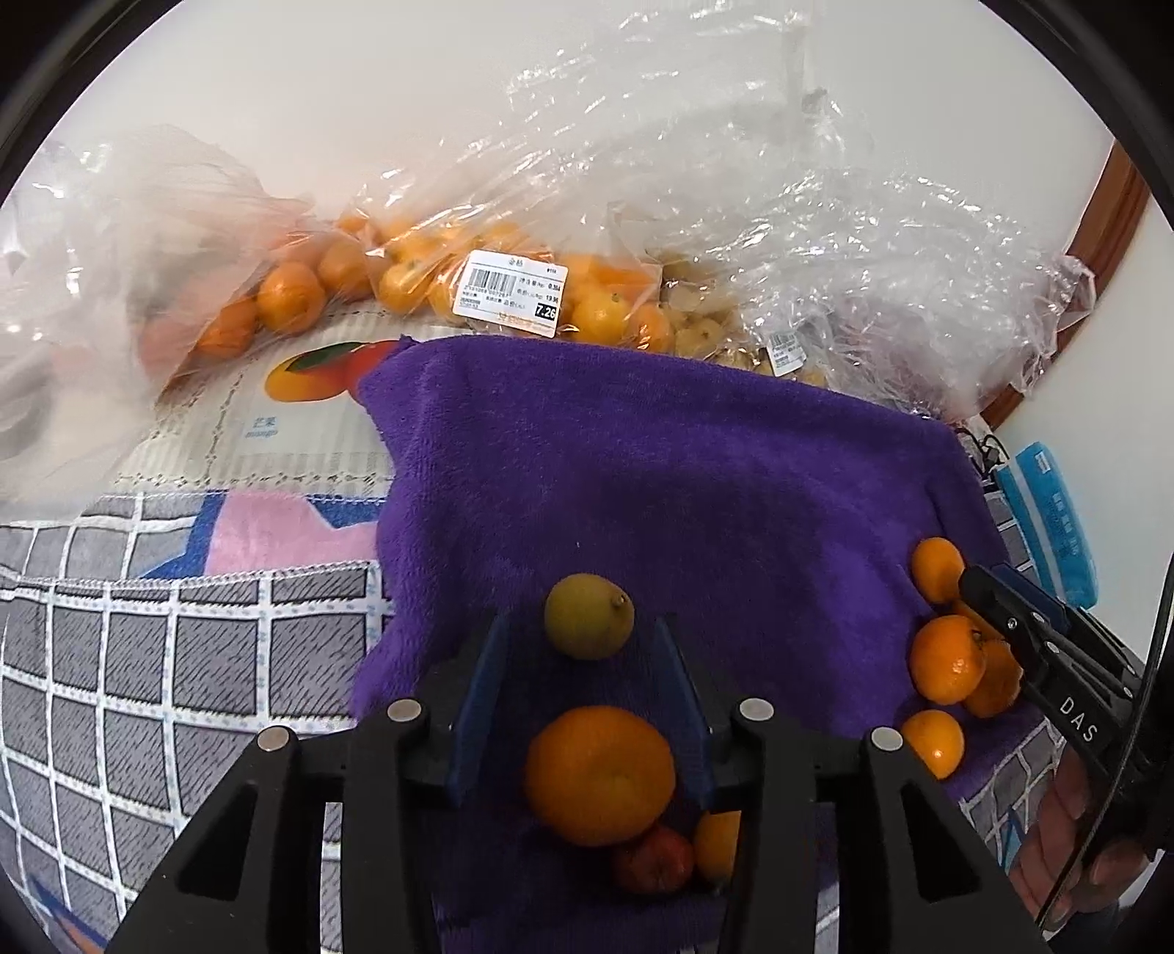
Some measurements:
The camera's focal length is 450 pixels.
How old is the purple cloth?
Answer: Can't tell from the photo.
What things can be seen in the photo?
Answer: Fruit, plastic bags, a cloth, patterned bedding, grippers, a hand, a blue packet
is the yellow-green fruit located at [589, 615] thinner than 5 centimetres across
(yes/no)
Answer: Yes
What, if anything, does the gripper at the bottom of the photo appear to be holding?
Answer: It doesn't appear to be gripping anything firmly, though some fruit lies between its open jaws.
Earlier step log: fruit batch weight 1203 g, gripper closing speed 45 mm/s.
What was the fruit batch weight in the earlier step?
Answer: The fruit batch weight was 1203 g.
